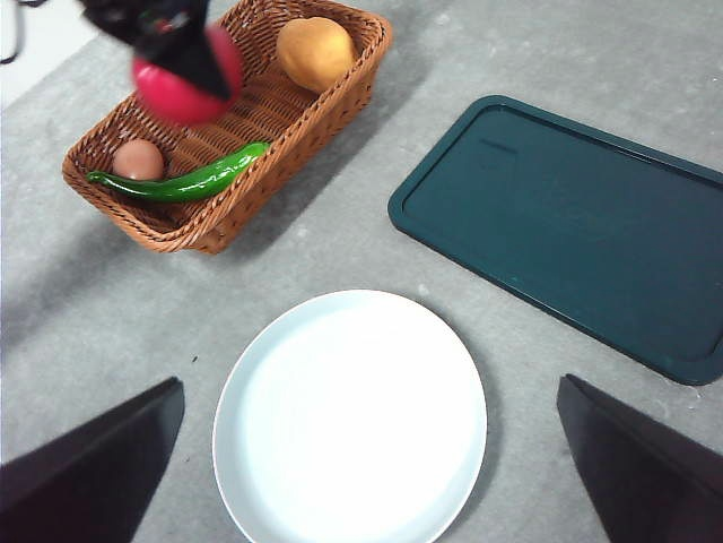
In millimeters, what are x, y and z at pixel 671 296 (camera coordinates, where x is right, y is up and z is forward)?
(202, -18, 344)

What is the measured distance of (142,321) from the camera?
0.43 meters

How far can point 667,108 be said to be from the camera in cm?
42.7

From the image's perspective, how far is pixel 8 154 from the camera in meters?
0.60

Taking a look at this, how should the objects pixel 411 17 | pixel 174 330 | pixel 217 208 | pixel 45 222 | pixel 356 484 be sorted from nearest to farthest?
1. pixel 356 484
2. pixel 217 208
3. pixel 174 330
4. pixel 45 222
5. pixel 411 17

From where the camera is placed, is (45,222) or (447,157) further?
(45,222)

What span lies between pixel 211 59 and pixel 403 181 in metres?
0.18

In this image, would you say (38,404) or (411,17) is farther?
(411,17)

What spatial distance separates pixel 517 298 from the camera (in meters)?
0.37

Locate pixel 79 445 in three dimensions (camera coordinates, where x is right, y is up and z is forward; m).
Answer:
(-0.050, -0.030, 0.089)

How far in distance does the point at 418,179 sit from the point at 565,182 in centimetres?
11.9

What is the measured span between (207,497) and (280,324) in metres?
0.13

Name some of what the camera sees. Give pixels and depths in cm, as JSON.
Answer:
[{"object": "white plate", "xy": [351, 420], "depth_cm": 34.9}, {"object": "orange rounded fruit", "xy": [314, 51], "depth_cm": 46.0}, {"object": "tomato", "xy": [182, 85], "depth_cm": 38.2}, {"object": "brown egg", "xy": [139, 158], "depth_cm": 47.1}, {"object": "basket", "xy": [306, 113], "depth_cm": 42.7}, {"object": "green chili pepper", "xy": [186, 180], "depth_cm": 45.5}]

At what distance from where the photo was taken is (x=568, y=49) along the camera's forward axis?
0.49m

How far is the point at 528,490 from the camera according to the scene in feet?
1.01

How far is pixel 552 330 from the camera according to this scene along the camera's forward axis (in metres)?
0.35

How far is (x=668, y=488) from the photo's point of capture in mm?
83

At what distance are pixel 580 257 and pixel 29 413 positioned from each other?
1.473 feet
